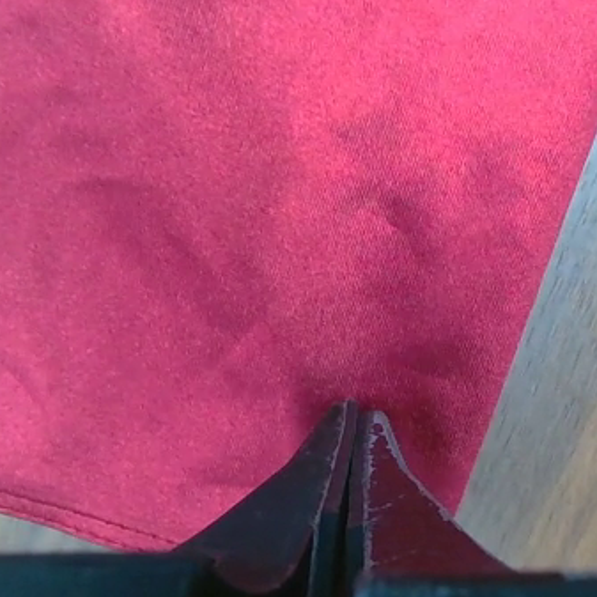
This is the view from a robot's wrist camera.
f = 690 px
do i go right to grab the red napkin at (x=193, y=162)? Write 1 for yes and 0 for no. 0
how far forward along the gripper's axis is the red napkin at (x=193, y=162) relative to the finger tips 3.8 cm
